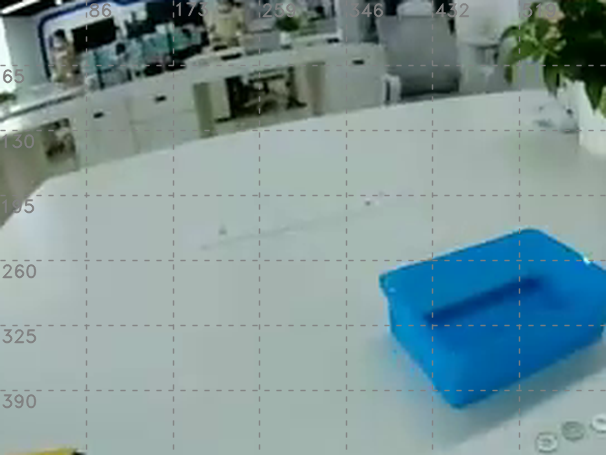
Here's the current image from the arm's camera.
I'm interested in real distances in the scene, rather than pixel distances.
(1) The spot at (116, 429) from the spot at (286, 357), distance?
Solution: Straight line: 6.1 inches.
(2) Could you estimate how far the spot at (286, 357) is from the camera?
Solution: It's about 15.3 inches away.
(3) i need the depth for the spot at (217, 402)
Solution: Roughly 13.8 inches.
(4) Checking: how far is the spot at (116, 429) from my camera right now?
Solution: It's roughly 13.1 inches from the lens.
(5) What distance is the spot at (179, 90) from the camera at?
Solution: It's about 97.1 inches away.
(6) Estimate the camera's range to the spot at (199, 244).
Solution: Around 24.0 inches.
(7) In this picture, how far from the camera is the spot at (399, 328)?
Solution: I'd say 14.3 inches.
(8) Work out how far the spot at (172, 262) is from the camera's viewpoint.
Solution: Close to 22.6 inches.
